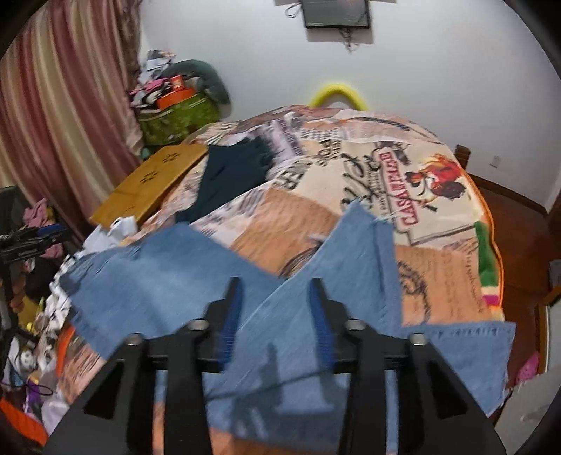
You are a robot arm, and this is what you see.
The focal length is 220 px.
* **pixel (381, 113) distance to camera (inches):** 23.6
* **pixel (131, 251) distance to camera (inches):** 13.2
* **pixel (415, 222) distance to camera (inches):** 14.1
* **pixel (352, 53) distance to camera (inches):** 36.7
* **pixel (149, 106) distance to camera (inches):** 49.6
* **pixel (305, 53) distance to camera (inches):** 41.3
